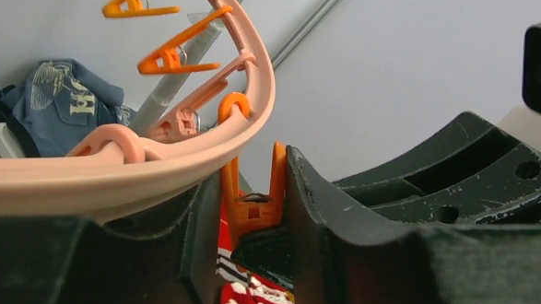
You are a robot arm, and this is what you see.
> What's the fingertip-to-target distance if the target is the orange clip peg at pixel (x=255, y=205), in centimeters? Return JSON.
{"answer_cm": 2.3}
